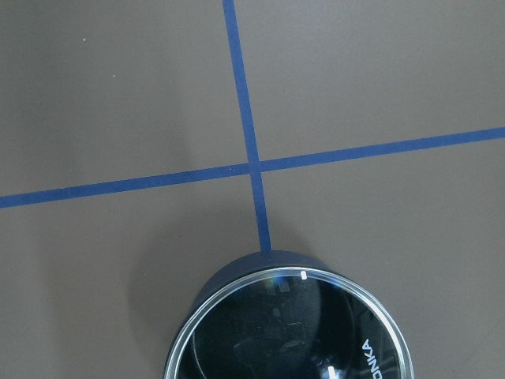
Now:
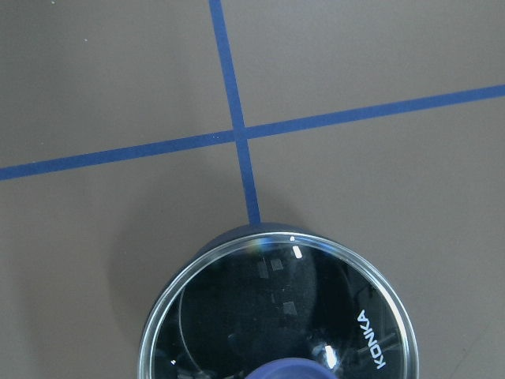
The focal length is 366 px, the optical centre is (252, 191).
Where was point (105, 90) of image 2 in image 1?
[130, 123]
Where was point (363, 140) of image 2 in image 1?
[367, 176]
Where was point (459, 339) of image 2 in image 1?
[450, 362]
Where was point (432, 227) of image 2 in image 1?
[429, 257]
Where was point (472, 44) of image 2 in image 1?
[469, 90]
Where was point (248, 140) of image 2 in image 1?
[262, 173]
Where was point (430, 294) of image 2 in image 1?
[425, 319]
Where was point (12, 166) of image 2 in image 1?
[41, 191]
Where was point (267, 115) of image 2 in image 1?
[280, 150]
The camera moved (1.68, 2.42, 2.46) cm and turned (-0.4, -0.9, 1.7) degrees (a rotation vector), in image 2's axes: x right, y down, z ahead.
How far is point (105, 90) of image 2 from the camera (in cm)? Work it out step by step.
Match in image 1: (130, 123)
Lens distortion: small
Without the rotation = (130, 123) rotated by (0.4, 0.9, -1.7) degrees = (134, 124)
Parallax in y = 124 - 90 = 34 px
Pixels from centre = 124 - 191 = -67 px
Depth = (focal length · move down - pixels from centre · move ahead) / parallax = (366 · 2.42 - (-67) · 2.46) / 34 = (885.72 - (-164.82)) / 34 = 1050.54 / 34 = 30.9 cm
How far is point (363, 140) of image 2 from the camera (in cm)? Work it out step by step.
Match in image 1: (367, 176)
Lens distortion: small
Without the rotation = (367, 176) rotated by (0.4, 0.9, -1.7) degrees = (373, 170)
Parallax in y = 170 - 140 = 30 px
Pixels from centre = 170 - 191 = -21 px
Depth = (focal length · move down - pixels from centre · move ahead) / parallax = (366 · 2.42 - (-21) · 2.46) / 30 = (885.72 - (-51.66)) / 30 = 937.38 / 30 = 31.2 cm
